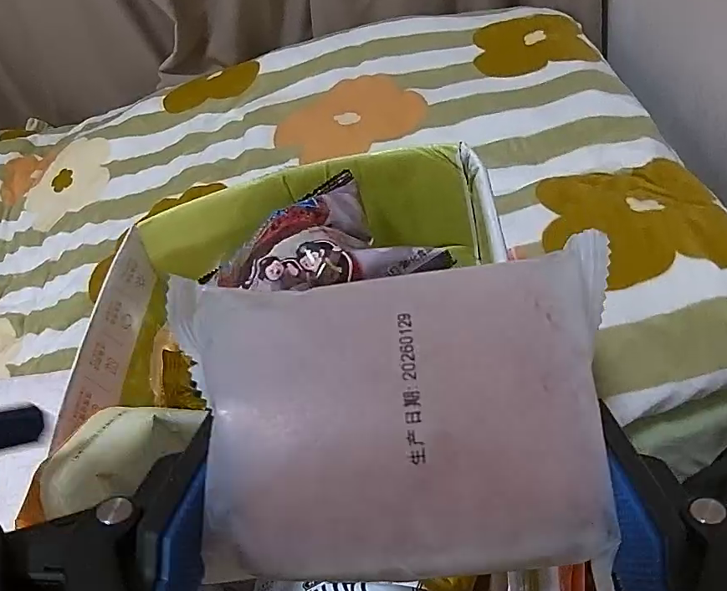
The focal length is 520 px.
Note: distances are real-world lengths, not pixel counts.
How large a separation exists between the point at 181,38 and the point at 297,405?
1354 mm

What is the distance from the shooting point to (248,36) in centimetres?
121.8

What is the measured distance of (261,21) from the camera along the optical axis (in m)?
1.209

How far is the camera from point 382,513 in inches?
3.64

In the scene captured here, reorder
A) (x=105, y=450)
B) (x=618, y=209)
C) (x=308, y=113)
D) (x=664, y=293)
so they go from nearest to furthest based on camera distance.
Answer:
(x=105, y=450), (x=664, y=293), (x=618, y=209), (x=308, y=113)

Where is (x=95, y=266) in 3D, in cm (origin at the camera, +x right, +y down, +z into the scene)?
(-48.5, -4.6, 83.4)

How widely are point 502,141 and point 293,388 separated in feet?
2.388

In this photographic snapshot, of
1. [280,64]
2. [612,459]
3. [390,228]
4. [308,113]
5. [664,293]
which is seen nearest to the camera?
[612,459]

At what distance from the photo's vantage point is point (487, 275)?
4.15 inches

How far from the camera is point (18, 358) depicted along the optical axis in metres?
0.740

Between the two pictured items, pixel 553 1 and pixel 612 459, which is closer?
pixel 612 459

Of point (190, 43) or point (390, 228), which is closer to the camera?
point (390, 228)

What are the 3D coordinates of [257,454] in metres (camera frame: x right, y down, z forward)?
(-0.022, 0.032, 0.099)

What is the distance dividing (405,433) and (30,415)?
158 millimetres

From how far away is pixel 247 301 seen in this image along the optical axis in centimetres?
11.3

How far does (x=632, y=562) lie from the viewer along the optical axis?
0.241 ft

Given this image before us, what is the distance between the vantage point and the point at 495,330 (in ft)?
0.332

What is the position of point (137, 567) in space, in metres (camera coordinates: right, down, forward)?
(-0.038, 0.045, 0.070)

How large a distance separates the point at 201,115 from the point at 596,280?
1.110 m

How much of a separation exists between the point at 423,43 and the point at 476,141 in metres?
0.363

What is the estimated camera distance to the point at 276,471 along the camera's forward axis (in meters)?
0.098

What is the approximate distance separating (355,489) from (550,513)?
38mm

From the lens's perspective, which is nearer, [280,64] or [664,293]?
[664,293]
